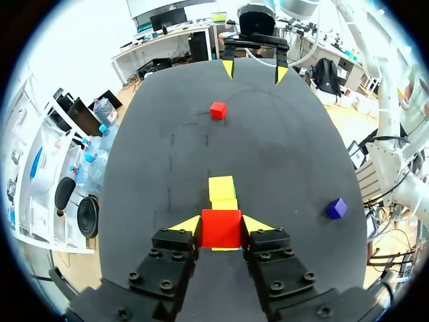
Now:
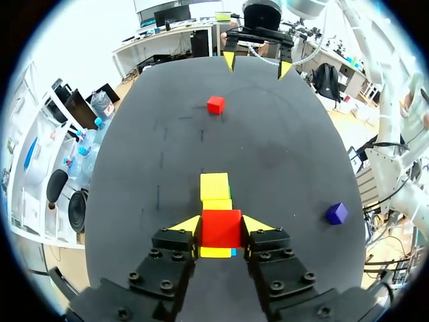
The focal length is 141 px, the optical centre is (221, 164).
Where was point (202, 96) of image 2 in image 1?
[205, 101]
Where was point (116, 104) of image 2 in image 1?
[119, 110]
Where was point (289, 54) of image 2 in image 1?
[285, 58]
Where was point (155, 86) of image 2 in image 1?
[158, 92]
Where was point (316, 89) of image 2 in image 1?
[317, 85]
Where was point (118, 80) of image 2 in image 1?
[119, 86]
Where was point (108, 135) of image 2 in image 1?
[116, 143]
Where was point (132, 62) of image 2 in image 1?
[132, 67]
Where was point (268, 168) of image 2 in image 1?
[270, 168]
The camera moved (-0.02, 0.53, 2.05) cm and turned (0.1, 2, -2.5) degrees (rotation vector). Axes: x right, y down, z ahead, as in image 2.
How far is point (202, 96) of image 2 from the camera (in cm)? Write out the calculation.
In image 1: (205, 101)
Lens distortion: too large to triangulate
Estimated depth ≈ 35.3 cm
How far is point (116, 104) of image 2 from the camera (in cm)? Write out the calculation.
In image 1: (119, 110)
Lens distortion: too large to triangulate
Estimated depth ≈ 153.6 cm
